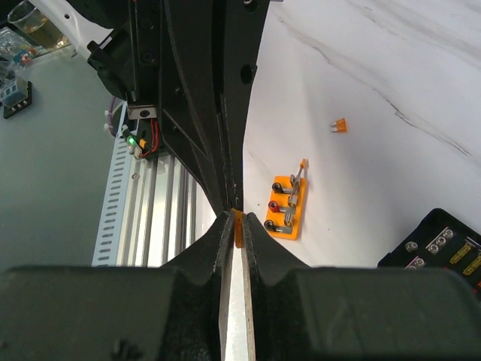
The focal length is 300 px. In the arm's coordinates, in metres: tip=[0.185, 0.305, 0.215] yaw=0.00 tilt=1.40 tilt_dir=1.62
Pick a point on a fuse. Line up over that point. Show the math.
Fuse: at (467, 247)
Spot straight below the gripper: (289, 287)
Offset right in the picture ≈ 0.162 m
Offset up in the picture ≈ 0.018 m
Picture right, in the arm's axes = (cos(yaw), sin(yaw)) = (cos(0.00), sin(0.00)) = (1.000, 0.000)
Picture up, in the arm's axes = (-sin(yaw), cos(yaw)) = (0.000, 1.000)
Move = offset right × picture right + offset up × picture up = 0.162 × (1.000, 0.000) + 0.018 × (0.000, 1.000) = (0.162, 0.018) m
Goal = tip + move = (0.185, 0.305) + (0.162, 0.018) = (0.347, 0.323) m
Length of the move = √(0.162² + 0.018²) = 0.163 m
Lined up before the move (within 0.02 m)? 0.163 ≥ 0.02, so no
